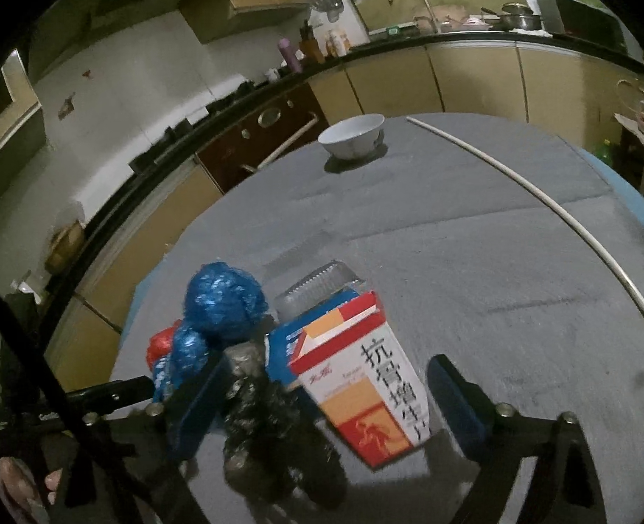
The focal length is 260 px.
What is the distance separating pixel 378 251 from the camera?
253mm

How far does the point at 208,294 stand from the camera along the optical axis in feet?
0.614

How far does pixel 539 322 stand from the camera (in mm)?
136

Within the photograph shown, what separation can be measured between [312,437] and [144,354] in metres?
0.311

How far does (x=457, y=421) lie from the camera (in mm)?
75

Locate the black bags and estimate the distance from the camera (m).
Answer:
(263,419), 0.141 m

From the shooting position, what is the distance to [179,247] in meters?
0.497

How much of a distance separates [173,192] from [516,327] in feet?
2.124

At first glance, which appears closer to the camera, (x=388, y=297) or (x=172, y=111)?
(x=388, y=297)

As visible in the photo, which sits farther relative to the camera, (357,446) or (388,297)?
(388,297)

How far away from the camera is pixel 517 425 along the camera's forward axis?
2.01 inches

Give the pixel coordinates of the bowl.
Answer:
[352,136]

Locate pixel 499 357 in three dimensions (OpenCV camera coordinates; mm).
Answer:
(120, 62, 138)

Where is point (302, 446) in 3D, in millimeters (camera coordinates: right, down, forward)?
(-13, 112, 132)

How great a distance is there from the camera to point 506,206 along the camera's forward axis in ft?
0.721

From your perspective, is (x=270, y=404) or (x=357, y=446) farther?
(x=270, y=404)

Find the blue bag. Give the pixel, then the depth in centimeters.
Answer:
[221,300], 18.7 centimeters

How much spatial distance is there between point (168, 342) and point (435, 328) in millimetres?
268

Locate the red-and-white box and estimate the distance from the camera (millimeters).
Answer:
(365, 372), 109 millimeters

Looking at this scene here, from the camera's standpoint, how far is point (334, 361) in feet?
0.357

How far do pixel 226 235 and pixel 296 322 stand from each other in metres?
0.297
